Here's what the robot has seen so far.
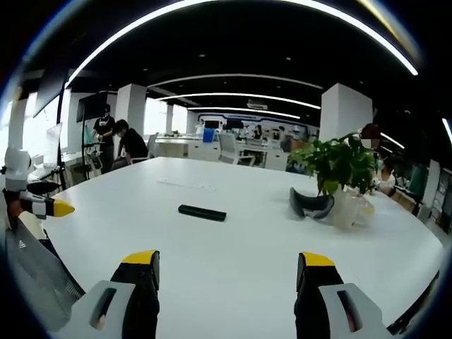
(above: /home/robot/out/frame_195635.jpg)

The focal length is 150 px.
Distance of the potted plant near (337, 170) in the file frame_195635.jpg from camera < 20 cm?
no
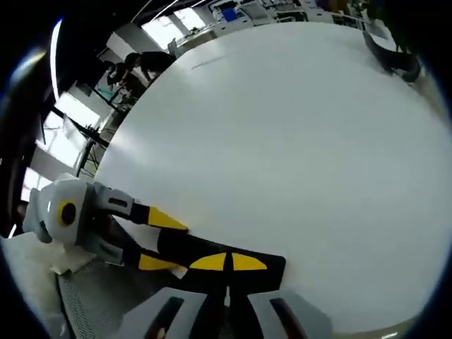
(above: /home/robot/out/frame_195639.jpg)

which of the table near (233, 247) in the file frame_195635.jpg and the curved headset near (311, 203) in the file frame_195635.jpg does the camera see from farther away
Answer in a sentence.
The more distant is the curved headset.
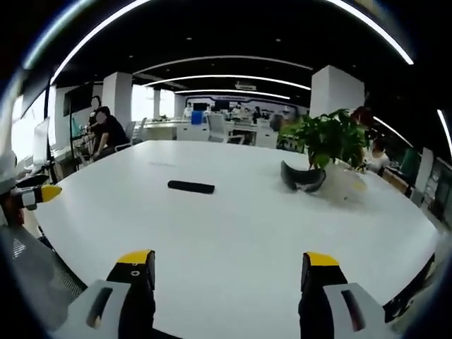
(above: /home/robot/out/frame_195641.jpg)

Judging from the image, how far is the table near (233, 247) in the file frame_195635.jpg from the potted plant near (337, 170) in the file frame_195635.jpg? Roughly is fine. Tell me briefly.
Best guess: 41 cm.
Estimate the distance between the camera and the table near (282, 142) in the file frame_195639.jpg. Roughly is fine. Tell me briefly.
About 16 cm from the camera.
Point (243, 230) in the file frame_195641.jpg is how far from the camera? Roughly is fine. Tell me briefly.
30 cm or so.
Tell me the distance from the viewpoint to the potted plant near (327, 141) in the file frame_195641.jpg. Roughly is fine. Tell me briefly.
Around 41 cm.
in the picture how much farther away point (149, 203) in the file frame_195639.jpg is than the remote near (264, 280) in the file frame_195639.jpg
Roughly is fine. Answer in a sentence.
The gap is 16 cm.
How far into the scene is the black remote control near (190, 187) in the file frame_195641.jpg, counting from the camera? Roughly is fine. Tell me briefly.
Maybe 45 cm.
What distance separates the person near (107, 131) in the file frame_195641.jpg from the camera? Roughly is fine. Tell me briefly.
About 150 cm.
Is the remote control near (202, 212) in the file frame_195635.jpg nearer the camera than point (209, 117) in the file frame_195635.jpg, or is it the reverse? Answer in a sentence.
The remote control near (202, 212) in the file frame_195635.jpg is closest.
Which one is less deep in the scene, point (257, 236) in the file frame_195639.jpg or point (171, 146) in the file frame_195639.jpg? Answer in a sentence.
It's point (257, 236) in the file frame_195639.jpg.
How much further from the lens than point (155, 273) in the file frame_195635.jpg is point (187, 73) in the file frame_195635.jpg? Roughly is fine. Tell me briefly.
Just about 260 cm.
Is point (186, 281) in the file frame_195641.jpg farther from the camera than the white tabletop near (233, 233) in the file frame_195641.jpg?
no
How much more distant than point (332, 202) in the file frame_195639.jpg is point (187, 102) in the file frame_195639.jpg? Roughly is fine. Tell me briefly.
Looks like 20 cm.
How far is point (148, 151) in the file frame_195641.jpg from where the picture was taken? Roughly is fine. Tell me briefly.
Close to 83 cm.
